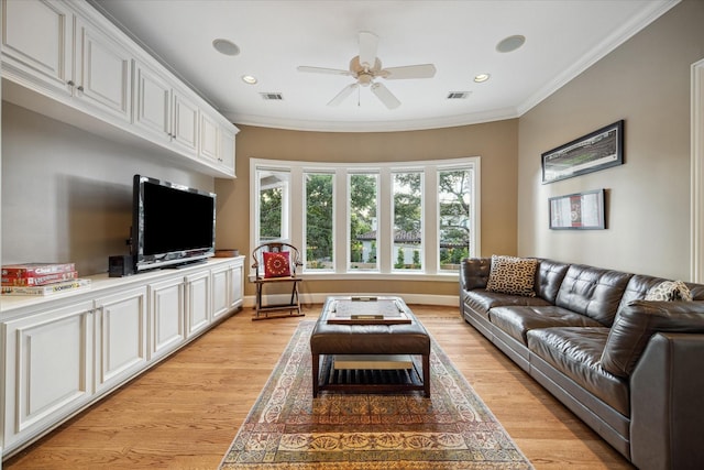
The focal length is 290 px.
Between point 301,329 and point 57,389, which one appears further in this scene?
point 301,329

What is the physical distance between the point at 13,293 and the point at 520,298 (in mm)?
4036

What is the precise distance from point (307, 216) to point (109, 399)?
325 cm

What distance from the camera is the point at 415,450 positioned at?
5.23 ft

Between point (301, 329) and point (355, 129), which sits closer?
point (301, 329)

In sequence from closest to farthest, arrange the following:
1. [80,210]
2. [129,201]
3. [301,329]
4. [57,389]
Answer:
[57,389]
[80,210]
[129,201]
[301,329]

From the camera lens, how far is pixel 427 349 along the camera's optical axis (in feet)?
6.65

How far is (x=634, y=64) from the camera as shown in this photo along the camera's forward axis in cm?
253

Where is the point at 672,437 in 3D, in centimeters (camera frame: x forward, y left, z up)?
(127, -140, -89)

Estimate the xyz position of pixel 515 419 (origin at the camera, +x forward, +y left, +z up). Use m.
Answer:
(1.86, -1.05, -1.19)

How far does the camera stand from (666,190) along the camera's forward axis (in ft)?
7.50

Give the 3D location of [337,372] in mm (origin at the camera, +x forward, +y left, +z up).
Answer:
(2432, 125, -1155)

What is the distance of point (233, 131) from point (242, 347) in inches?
119

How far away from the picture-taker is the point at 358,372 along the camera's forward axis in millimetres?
2383

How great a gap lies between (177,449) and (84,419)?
807 millimetres

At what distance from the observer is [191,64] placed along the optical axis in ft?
10.2

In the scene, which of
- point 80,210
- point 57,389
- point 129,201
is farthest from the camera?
point 129,201

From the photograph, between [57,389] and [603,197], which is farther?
[603,197]

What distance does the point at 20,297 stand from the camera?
1.59m

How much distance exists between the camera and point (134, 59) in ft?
7.79

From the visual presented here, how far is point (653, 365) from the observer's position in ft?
4.33

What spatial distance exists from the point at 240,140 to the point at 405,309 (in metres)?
3.59

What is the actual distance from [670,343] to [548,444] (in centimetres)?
86
